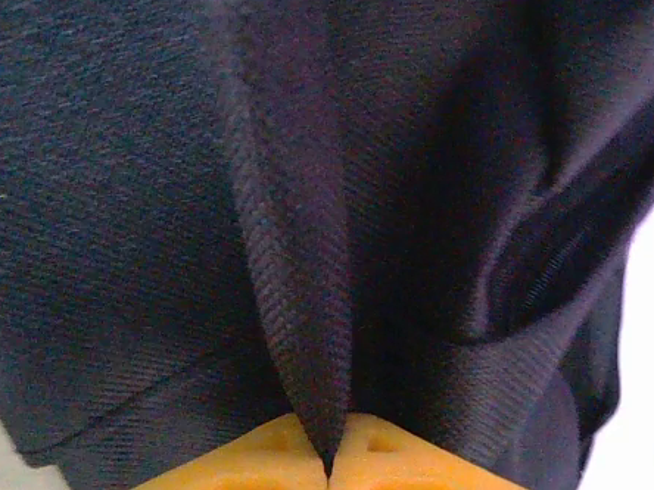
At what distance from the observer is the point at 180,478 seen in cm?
7.0

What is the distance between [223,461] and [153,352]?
28 mm

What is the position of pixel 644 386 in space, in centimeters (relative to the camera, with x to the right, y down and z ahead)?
(39.3, 17.5, 71.9)

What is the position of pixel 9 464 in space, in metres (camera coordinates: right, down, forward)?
(-0.068, 0.047, 0.123)

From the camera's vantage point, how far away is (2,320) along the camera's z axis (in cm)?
8.8

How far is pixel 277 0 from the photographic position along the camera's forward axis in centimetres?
6.9

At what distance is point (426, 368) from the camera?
3.87 inches

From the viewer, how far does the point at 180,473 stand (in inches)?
2.83

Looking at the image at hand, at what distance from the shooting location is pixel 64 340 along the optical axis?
0.091 m

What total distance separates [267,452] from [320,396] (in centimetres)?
1.0

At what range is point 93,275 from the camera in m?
0.089

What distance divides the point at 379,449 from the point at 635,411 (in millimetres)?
759

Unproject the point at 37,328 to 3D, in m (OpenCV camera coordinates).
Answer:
(-0.045, 0.013, 0.089)

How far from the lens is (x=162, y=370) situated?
98 mm

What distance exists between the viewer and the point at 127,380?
9.6cm
